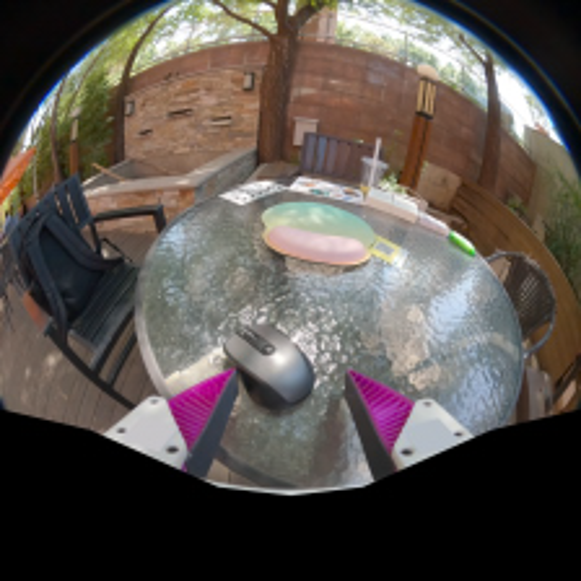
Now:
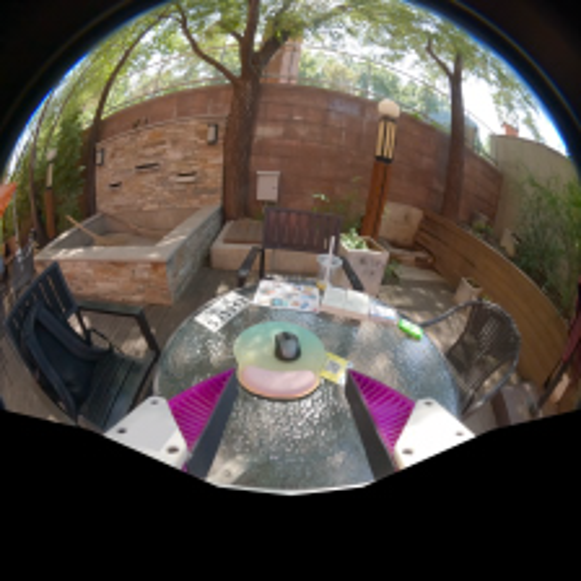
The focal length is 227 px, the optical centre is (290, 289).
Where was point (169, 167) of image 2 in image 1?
[203, 112]
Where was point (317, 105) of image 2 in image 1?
[356, 62]
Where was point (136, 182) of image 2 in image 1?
[167, 128]
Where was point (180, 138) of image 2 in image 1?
[215, 86]
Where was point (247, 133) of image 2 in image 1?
[284, 83]
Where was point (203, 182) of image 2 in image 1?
[238, 126]
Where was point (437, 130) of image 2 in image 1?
[475, 106]
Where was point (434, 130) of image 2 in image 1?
[472, 105]
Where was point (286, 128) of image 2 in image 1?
[325, 82]
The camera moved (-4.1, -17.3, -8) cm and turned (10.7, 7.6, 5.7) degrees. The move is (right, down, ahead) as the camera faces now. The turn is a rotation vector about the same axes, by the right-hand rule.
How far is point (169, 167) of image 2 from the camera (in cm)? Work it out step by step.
In image 1: (203, 112)
Lens distortion: too large to triangulate
Depth: about 266.4 cm
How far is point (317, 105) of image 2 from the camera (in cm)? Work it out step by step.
In image 1: (356, 62)
Lens distortion: too large to triangulate
Depth: about 248.6 cm
